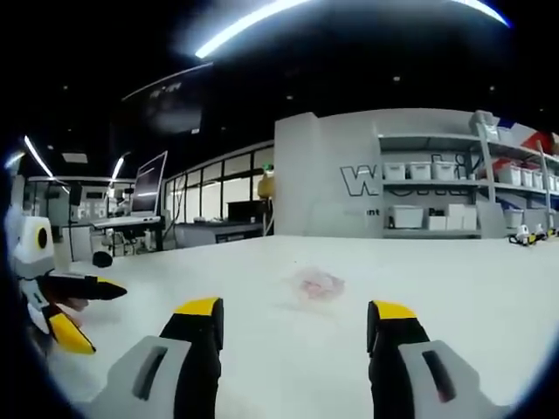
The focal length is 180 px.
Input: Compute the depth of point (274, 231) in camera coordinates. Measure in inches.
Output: 120.1 in
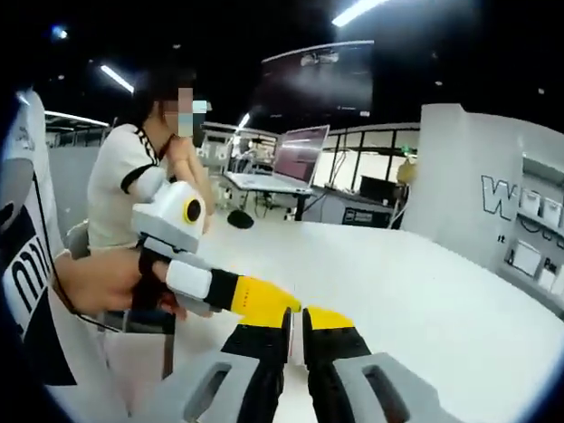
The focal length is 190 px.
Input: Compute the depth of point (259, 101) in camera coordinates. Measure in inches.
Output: 32.3 in
